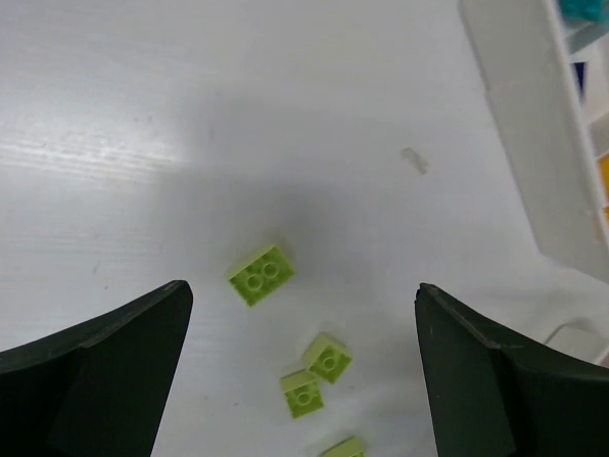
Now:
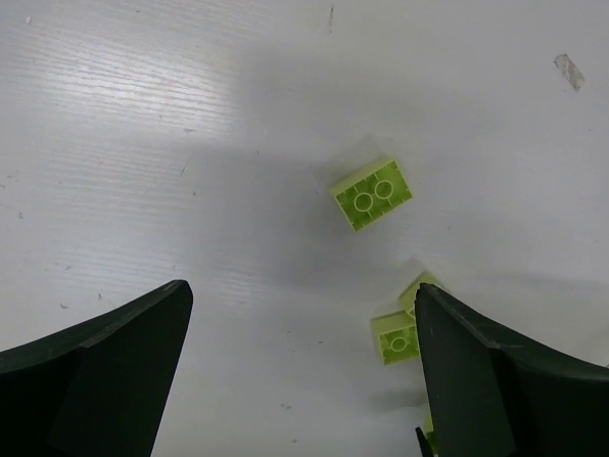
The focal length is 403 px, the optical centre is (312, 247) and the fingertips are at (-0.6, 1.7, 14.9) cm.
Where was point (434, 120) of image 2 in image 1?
[308, 209]
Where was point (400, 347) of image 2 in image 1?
[305, 400]
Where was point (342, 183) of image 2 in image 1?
[236, 267]
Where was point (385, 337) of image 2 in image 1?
[293, 392]
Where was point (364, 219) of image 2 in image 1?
[256, 296]
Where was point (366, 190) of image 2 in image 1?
[255, 272]
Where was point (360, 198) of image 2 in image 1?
[251, 279]
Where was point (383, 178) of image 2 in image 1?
[268, 261]
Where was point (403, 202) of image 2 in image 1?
[288, 279]
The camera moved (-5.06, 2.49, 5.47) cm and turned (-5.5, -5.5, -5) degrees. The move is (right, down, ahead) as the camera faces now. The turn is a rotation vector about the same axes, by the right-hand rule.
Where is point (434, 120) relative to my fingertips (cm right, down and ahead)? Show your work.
Same point in image 1: (308, 209)
Lens distortion: small
Corrected for the turn = (308, 209) rotated by (5.5, 5.5, 5) degrees = (352, 171)
Parallax in x = 352 - 434 = -82 px
Pixels from centre = 352 - 312 = 40 px
Depth = (focal length · move right - pixels from centre · move ahead) / parallax = (403 · (-5.06) - 40 · 5.47) / (-82) = (-2039.18 - 218.8) / (-82) = -2257.98 / (-82) = 27.5 cm
Right of the camera = (x - centre x) · depth / focal length = (434 - 312) · 27.5 / 403 = 8.3 cm
Down from the camera = (y - centre y) · depth / focal length = (120 - 247) · 27.5 / 403 = -8.7 cm
From the fingertips = (right, down, depth) - fingertips = (8.3, -8.7, 27.5) - (-0.6, 1.7, 14.9) = (8.9, -10.4, 12.6) cm
Is that point where the fingertips would close? no
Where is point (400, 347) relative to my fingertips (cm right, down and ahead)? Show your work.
Same point in image 1: (305, 400)
Lens distortion: small
Corrected for the turn = (305, 400) rotated by (5.5, 5.5, 5) degrees = (332, 358)
Parallax in x = 332 - 400 = -68 px
Pixels from centre = 332 - 312 = 20 px
Depth = (focal length · move right - pixels from centre · move ahead) / parallax = (403 · (-5.06) - 20 · 5.47) / (-68) = (-2039.18 - 109.4) / (-68) = -2148.58 / (-68) = 31.6 cm
Right of the camera = (x - centre x) · depth / focal length = (400 - 312) · 31.6 / 403 = 6.9 cm
Down from the camera = (y - centre y) · depth / focal length = (347 - 247) · 31.6 / 403 = 7.8 cm
From the fingertips = (right, down, depth) - fingertips = (6.9, 7.8, 31.6) - (-0.6, 1.7, 14.9) = (7.5, 6.1, 16.7) cm
Is that point where the fingertips would close? no
